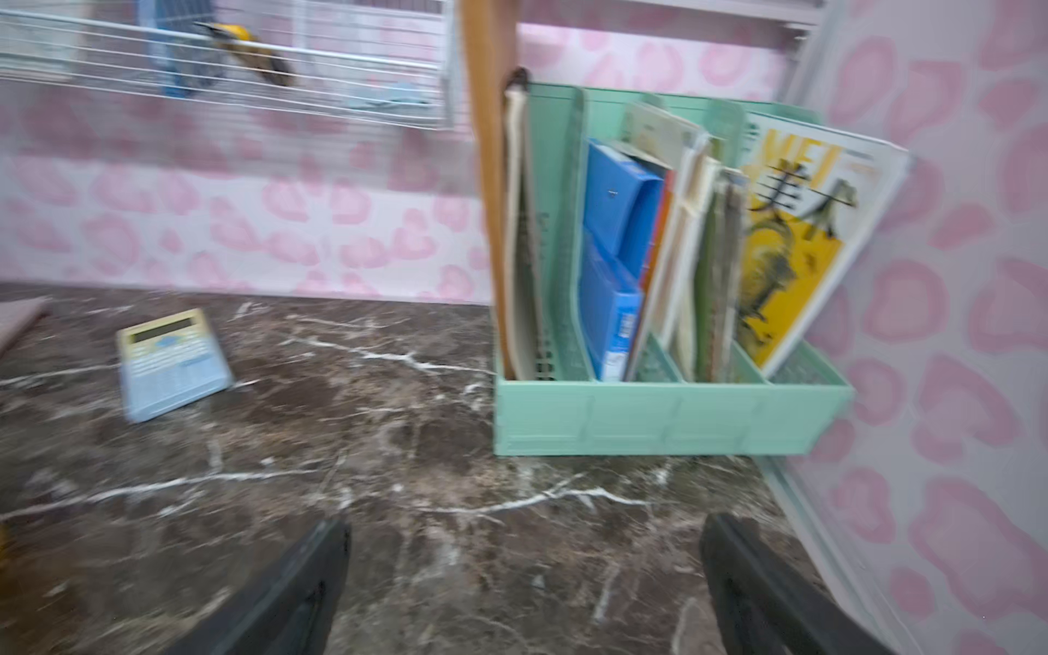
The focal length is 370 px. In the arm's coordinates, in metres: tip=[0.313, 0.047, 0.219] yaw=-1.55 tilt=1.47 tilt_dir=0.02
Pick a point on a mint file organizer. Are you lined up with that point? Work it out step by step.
Mint file organizer: pixel (669, 414)
Where the gripper would land if it went straight down: below the picture
Gap right in the picture ≈ 0.142 m
Gap up in the picture ≈ 0.194 m
Picture right, in the arm's axes = (cos(yaw), sin(yaw)) = (cos(-1.55), sin(-1.55)) = (0.021, -1.000)
Picture up, in the arm's axes = (-sin(yaw), cos(yaw)) = (1.000, 0.021)
Move = gap right × picture right + gap up × picture up = 0.142 × (0.021, -1.000) + 0.194 × (1.000, 0.021) = (0.197, -0.138) m
Target = tip + move = (0.313, 0.047) + (0.197, -0.138) = (0.510, -0.091) m
Length of the move = √(0.197² + (-0.138)²) = 0.241 m
Lined up (within 0.02 m)? 0.241 ≥ 0.02, so no
